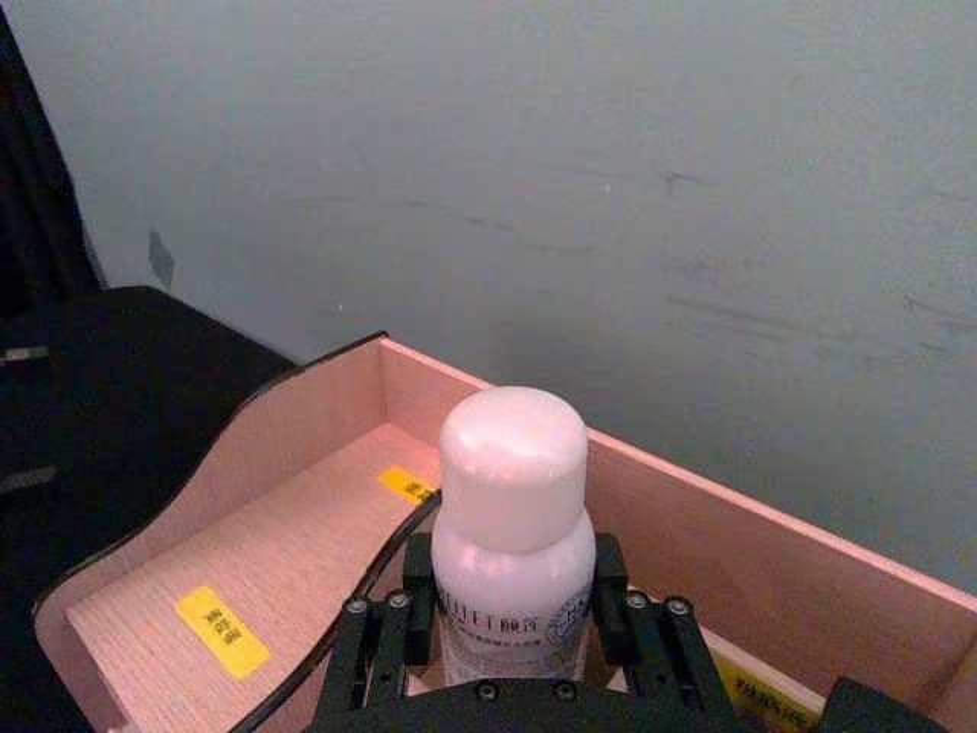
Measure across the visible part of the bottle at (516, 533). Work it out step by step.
Real size ≈ 3.8 cm
Edges: (433, 538), (593, 530)
Size in the image = √((593 − 433)² + (538 − 530)²) = 160 px
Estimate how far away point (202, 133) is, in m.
0.53
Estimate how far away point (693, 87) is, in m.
0.26
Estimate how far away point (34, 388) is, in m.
0.54
